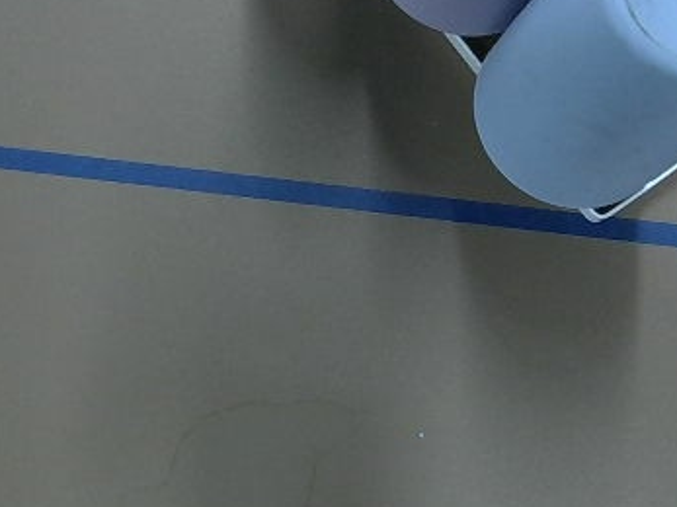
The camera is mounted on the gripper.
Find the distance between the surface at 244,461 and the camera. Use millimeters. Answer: 392 mm
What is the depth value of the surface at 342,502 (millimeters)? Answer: 388 mm
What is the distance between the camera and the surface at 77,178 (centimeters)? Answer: 40.7 cm
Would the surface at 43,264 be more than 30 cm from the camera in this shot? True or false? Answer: True
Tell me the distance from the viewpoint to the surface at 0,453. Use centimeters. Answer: 40.0 cm
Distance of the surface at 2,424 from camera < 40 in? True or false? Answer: True
